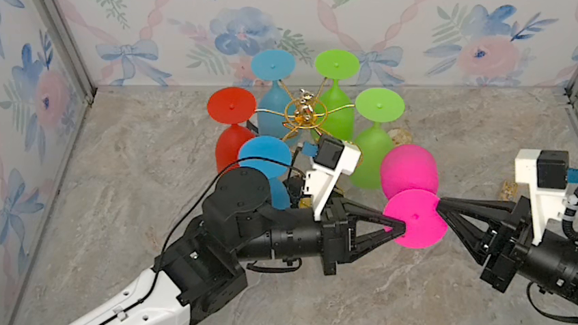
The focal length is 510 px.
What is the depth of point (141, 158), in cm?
110.6
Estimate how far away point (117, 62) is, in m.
1.21
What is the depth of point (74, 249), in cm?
97.1
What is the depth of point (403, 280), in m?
0.93
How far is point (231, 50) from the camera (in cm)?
118.5
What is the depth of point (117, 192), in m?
1.05
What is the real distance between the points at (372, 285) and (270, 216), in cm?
48.2
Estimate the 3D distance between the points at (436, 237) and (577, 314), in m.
0.48
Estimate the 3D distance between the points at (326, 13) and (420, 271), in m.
0.57
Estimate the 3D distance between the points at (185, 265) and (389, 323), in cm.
47.5
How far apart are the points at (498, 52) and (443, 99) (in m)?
0.16
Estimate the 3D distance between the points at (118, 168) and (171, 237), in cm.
58.6
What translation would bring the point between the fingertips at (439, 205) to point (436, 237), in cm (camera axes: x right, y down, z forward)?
0.0, 3.9, 1.3
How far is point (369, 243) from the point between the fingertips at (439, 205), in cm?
9.2
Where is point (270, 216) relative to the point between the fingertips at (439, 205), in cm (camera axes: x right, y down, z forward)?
-19.0, 0.3, -7.3
